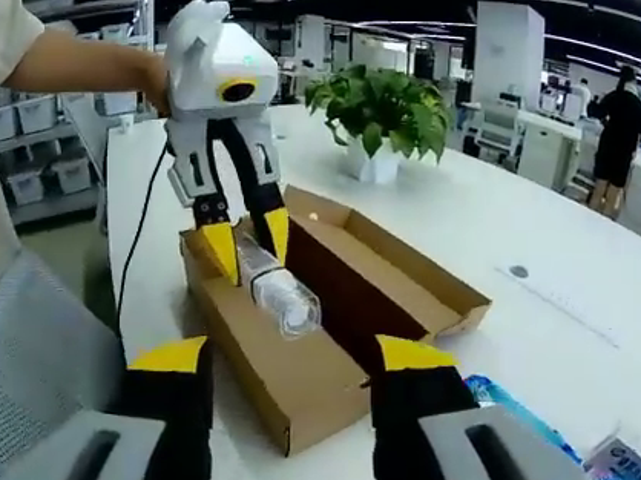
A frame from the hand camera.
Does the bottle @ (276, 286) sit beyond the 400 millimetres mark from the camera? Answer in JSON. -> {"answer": false}
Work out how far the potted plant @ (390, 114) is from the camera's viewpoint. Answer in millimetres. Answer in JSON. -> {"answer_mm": 684}
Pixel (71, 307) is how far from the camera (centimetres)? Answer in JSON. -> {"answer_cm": 27.4}
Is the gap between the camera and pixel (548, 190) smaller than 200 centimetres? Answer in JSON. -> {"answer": true}
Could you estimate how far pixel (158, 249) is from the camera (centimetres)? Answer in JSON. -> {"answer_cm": 50.8}
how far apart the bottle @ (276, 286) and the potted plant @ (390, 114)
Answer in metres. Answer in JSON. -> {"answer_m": 0.606}
